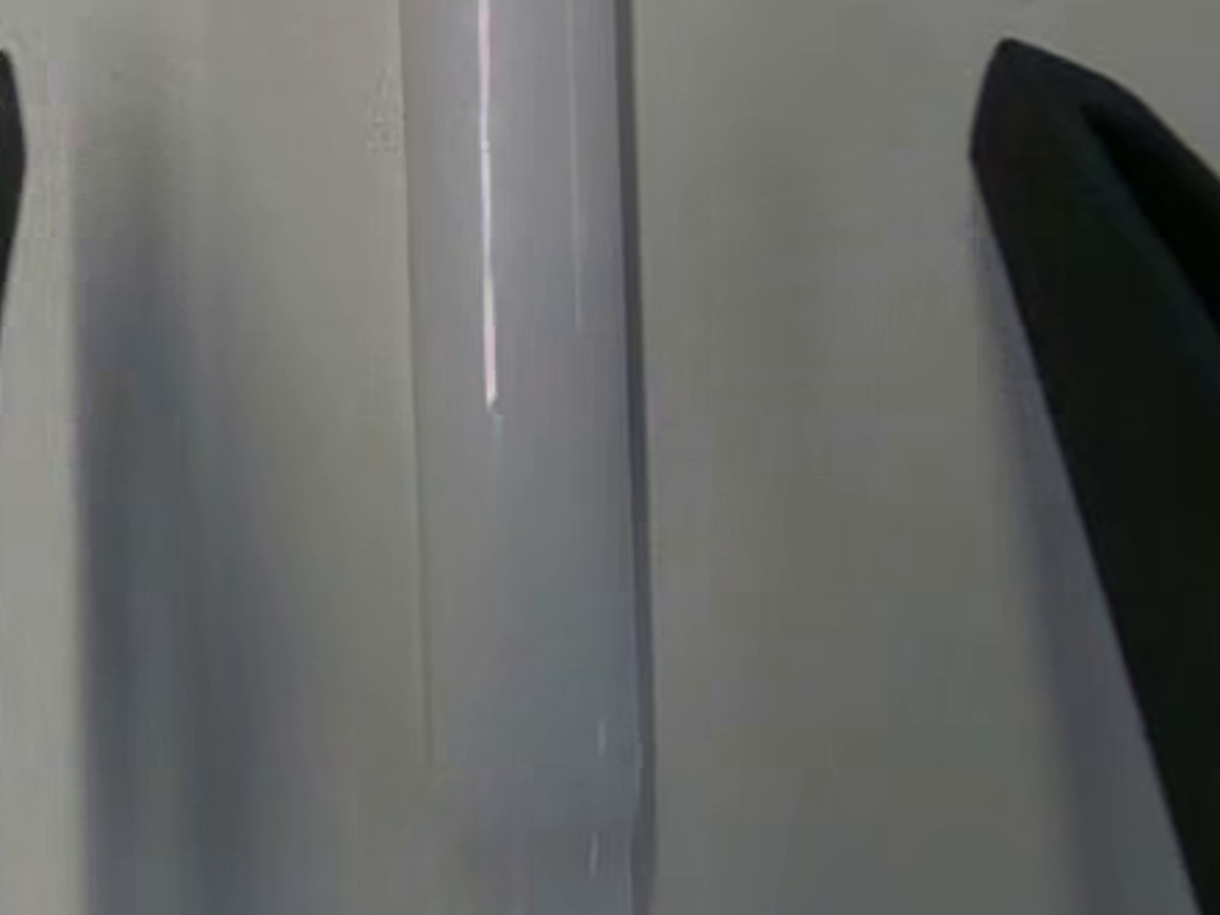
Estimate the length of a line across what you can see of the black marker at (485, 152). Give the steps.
Physical size ≈ 1.8 cm
Opposite edges: (402, 155), (628, 148)
Size in pixels = sqrt((628 - 402)^2 + (155 - 148)^2) = 226 px
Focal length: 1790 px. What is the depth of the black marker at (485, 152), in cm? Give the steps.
Depth = focal length * physical size / size in pixels = 1790 * 1.8 / 226 = 14.3 cm
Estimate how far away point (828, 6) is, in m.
0.141
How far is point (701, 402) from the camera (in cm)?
14.3
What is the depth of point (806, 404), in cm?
14.1
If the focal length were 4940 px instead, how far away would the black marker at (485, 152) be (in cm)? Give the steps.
Depth = focal length * physical size / size in pixels = 4940 * 1.8 / 226 = 39.3 cm
